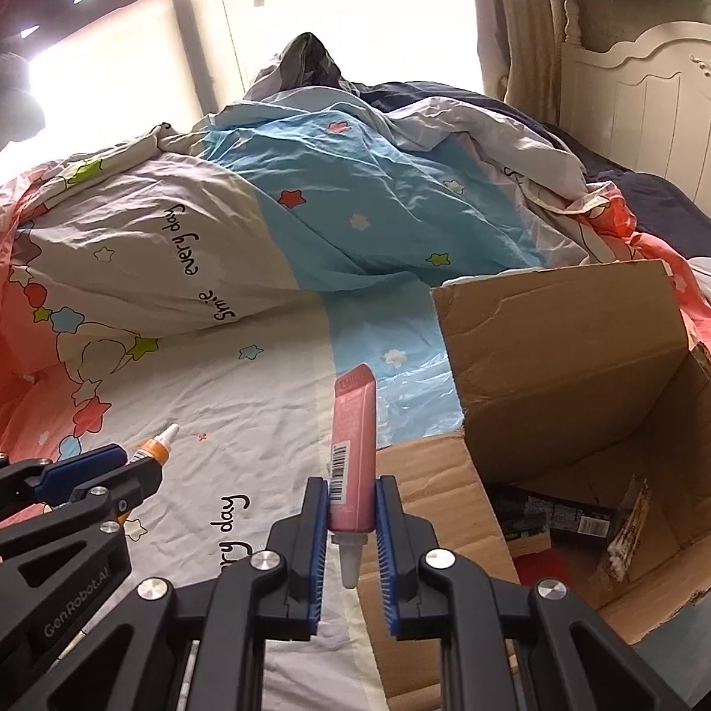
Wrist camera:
What's the grasp width for the pink tube? Not visible? Then just say absent. about 1.6 centimetres
Find an open cardboard box and give the pixel. Not visible? Then just say absent. (576, 369)
